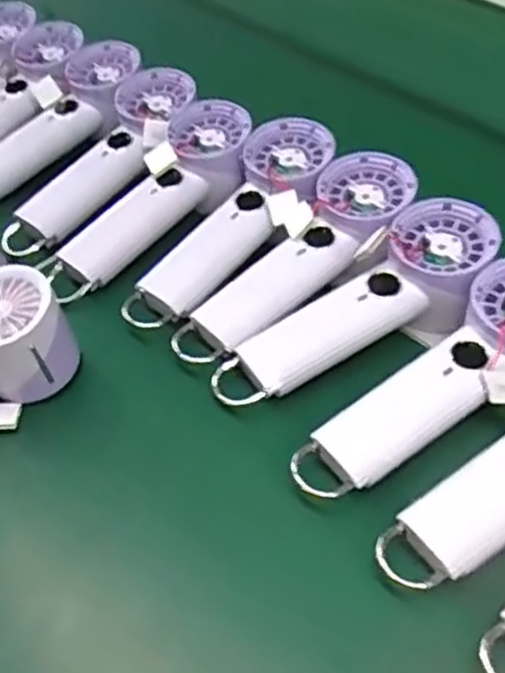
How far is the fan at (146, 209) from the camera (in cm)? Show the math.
Opposite edges: (242, 107), (63, 304)
Real size ≈ 19.3 cm
Size in the image = √((242 - 63)² + (304 - 107)²) = 266 px
Focal length ≈ 740 px
Distance = focal length · real size / size in the image = 740 · 19.3 / 266 = 53.7 cm
